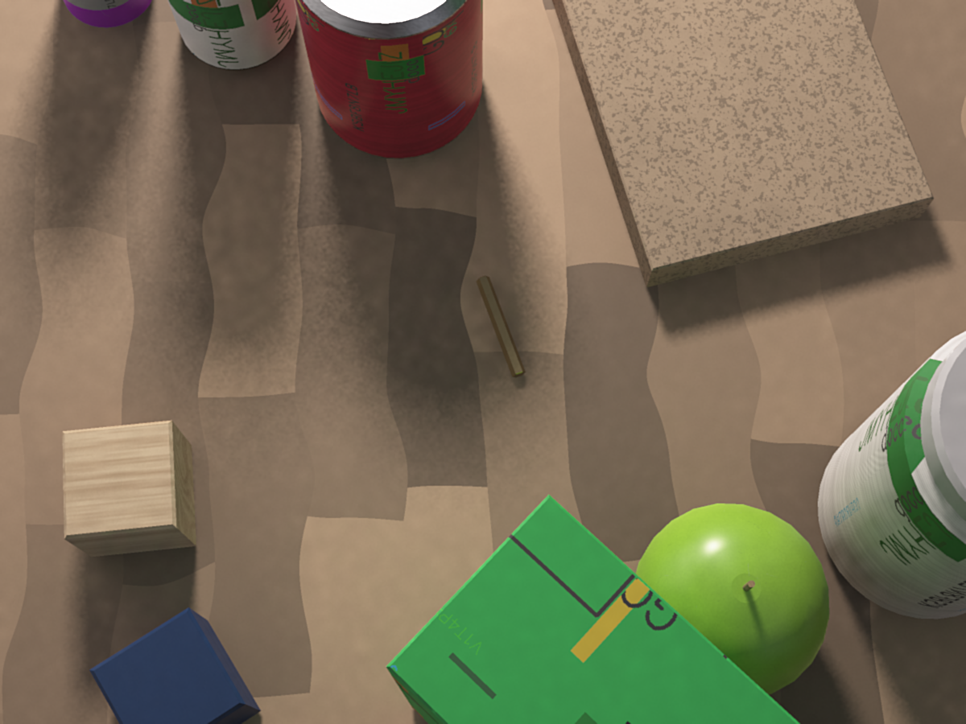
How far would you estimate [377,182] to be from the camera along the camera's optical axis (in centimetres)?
61.9

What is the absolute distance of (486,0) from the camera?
647 millimetres

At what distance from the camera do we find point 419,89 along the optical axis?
0.562m

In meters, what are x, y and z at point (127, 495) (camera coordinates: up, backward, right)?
(-0.051, -0.534, -0.134)

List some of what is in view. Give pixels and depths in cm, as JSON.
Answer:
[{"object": "cube", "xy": [128, 489], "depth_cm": 53.5}]

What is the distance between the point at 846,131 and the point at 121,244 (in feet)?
1.035

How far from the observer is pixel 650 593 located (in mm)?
395

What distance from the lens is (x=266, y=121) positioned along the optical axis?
62.8 centimetres

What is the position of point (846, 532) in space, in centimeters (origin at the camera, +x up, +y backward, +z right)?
(-6.5, -53.5, 13.8)

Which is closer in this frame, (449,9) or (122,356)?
(449,9)

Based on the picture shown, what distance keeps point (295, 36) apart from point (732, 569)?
0.314m

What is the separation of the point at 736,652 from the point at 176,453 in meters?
0.224

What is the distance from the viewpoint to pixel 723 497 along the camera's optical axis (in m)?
0.578

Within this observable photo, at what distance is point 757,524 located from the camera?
0.514 meters

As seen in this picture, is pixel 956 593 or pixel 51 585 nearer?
pixel 956 593

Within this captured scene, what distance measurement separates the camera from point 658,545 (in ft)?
1.717

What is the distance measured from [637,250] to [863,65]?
0.423 ft
